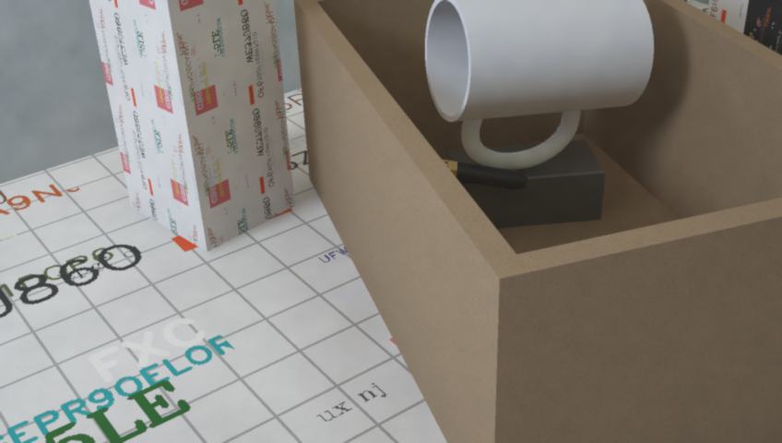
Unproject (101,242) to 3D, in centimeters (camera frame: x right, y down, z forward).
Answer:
(-16.9, 1.2, 57.3)

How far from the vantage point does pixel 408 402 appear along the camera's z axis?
17.62 inches

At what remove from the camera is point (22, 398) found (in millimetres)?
459

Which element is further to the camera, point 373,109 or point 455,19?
point 455,19

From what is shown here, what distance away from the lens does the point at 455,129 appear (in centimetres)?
63.1

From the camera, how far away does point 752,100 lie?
1.579 feet

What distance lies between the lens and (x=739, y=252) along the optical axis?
350 mm

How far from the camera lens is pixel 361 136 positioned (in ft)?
1.537

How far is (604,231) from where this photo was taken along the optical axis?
55.9 cm

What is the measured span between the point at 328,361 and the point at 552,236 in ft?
0.520

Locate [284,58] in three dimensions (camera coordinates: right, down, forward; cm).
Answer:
(-11.5, -17.6, 105.5)

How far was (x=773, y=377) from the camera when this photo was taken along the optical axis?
392mm

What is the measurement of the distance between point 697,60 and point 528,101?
0.097 m

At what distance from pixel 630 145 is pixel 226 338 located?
0.913 ft

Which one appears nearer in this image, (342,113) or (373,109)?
(373,109)

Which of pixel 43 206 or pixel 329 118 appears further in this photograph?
pixel 43 206

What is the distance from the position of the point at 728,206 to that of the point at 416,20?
0.209m

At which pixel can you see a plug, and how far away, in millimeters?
(487, 175), 538 millimeters
